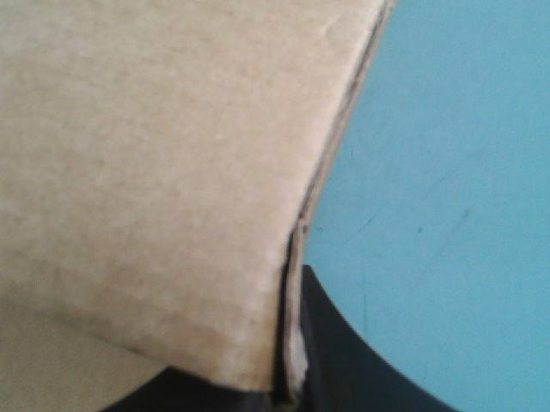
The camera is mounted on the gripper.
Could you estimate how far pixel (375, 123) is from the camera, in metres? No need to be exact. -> It's roughly 0.33 metres from the lens.
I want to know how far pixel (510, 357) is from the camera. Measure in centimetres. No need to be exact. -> Around 30 centimetres.
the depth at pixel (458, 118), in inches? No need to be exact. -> It's 13 inches away.
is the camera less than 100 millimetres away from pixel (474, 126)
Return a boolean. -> False
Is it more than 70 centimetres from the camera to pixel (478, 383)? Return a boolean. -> False
